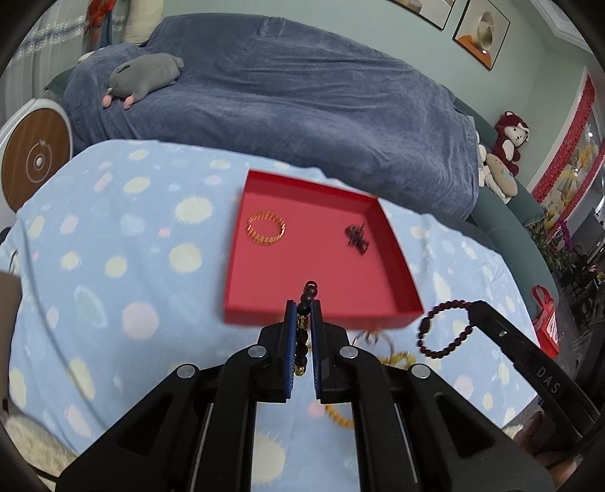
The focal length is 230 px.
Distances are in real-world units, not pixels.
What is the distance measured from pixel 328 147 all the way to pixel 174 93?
75.5 cm

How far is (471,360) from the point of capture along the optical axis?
0.926 feet

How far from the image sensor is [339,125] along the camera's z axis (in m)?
0.95

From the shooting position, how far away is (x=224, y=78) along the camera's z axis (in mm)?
954

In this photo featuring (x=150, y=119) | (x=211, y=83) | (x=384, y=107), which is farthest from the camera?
(x=384, y=107)

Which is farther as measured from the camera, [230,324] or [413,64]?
[413,64]

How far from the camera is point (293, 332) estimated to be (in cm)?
9.3

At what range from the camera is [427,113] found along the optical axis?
115.3 cm

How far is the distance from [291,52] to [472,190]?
1.30 metres

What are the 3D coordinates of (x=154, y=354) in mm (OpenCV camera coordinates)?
(-152, 111, 184)

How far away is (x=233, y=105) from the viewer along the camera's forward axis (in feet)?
2.71

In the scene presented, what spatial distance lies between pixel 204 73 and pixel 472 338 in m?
1.54

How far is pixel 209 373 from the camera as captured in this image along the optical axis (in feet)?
0.24

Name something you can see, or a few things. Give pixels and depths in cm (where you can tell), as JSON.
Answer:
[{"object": "red tray", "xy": [393, 265], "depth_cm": 34.4}, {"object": "gold bangle", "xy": [267, 228]}, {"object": "spotted blue cloth", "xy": [114, 246], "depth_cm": 24.2}, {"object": "dark beaded bracelet", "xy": [304, 303]}]

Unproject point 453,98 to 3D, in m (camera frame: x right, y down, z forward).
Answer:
(1.164, -1.139, 1.247)

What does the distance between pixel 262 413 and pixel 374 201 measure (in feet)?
1.26

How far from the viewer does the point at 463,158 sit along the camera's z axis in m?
1.12

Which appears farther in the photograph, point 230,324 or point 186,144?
point 186,144
